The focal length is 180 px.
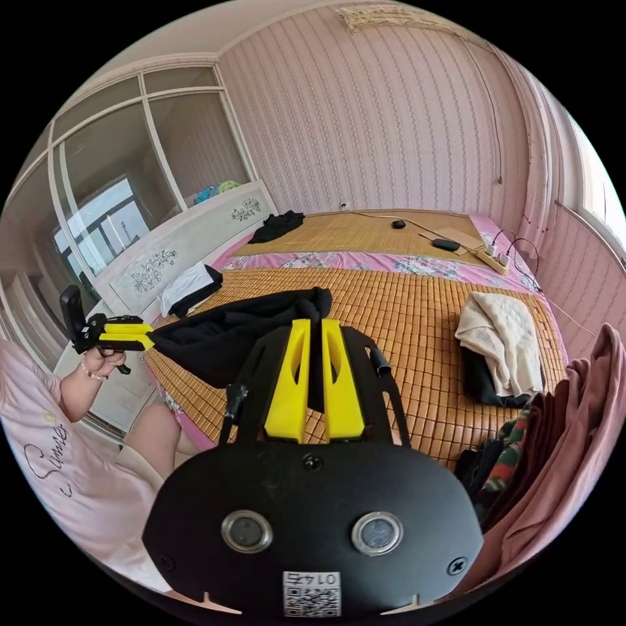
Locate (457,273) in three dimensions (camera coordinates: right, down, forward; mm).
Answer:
(664, -219, 678)

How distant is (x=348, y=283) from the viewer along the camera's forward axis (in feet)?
2.67

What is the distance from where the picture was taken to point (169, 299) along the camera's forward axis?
2.926ft

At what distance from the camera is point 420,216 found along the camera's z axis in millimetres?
1242

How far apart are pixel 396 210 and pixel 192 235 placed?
1.90m

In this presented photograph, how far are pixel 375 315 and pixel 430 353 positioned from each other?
0.23 meters

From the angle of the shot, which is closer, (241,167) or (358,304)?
(358,304)

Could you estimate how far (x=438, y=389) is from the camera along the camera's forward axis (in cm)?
40.0

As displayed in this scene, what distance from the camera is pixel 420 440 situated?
1.087ft

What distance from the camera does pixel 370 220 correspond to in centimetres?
136.0

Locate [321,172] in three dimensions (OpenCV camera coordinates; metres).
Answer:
(0.073, -1.559, 1.555)

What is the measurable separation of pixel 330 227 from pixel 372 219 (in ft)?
1.19

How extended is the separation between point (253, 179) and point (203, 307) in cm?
187.2

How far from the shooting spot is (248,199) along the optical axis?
174.4 cm

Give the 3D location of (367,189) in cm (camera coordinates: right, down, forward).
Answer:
(53.4, -131.4, 151.2)

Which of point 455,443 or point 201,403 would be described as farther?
point 201,403

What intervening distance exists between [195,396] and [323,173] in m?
2.14

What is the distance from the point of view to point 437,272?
71.5 centimetres

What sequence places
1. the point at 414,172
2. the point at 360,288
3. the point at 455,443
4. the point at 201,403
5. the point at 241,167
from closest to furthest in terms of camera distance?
the point at 455,443, the point at 201,403, the point at 360,288, the point at 414,172, the point at 241,167

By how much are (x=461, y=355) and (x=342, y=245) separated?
94.5 cm

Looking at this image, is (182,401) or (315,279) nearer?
(182,401)

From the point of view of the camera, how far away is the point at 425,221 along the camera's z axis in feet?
3.78

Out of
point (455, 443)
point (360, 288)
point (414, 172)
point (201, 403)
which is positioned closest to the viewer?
point (455, 443)
